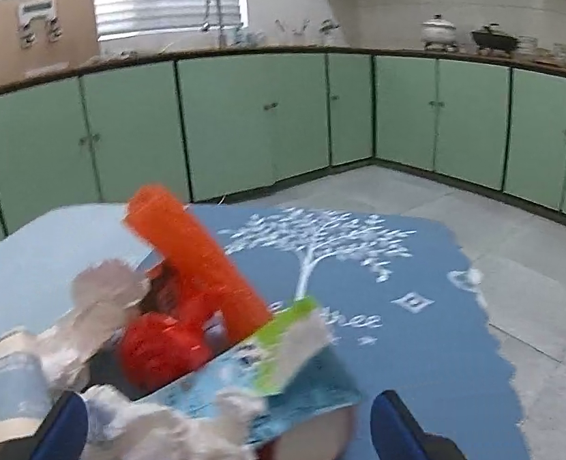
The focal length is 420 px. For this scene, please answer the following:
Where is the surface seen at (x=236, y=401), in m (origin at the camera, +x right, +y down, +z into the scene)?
(-0.015, 0.057, 0.129)

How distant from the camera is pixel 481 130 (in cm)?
206.9

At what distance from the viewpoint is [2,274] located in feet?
1.323

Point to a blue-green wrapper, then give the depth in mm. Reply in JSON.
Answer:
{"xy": [275, 382], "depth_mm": 167}

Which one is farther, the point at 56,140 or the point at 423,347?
the point at 56,140

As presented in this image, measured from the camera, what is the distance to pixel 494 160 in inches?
81.11

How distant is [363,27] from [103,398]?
11.162 ft

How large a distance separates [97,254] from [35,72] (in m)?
1.526

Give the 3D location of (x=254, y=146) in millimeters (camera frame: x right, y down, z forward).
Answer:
(-136, -423, 2077)

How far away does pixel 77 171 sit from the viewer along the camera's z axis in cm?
154.6

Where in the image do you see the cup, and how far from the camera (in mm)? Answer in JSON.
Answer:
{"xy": [3, 396], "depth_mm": 158}

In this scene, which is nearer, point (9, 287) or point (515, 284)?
point (9, 287)

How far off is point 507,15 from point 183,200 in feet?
7.526

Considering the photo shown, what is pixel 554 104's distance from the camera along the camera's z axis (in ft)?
5.537

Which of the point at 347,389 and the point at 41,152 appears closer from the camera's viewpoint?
the point at 347,389

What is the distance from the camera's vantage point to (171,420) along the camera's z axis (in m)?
0.134

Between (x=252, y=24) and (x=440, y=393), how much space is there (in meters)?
2.643

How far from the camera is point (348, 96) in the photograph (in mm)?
2424

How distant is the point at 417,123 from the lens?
2384 millimetres
